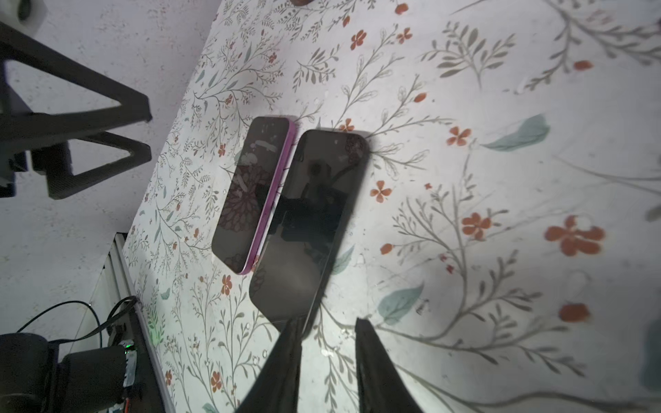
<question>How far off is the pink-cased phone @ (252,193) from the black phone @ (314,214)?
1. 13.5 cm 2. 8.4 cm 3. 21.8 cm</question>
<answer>2</answer>
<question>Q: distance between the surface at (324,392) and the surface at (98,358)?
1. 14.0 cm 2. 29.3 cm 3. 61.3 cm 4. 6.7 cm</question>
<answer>2</answer>
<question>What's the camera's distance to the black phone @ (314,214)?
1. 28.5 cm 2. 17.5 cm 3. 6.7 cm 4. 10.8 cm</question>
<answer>2</answer>
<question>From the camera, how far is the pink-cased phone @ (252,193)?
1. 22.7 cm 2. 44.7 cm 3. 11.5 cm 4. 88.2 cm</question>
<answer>1</answer>
